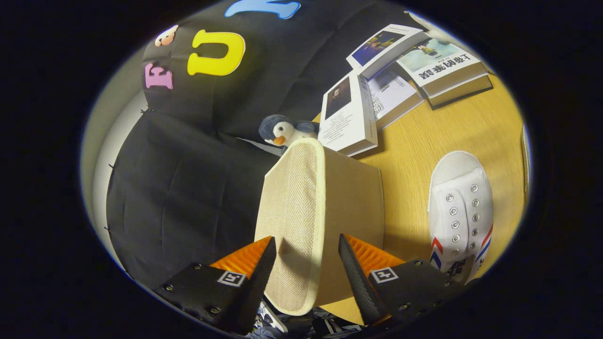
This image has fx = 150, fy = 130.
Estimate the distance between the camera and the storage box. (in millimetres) around 191mm
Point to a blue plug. no blue plug in view
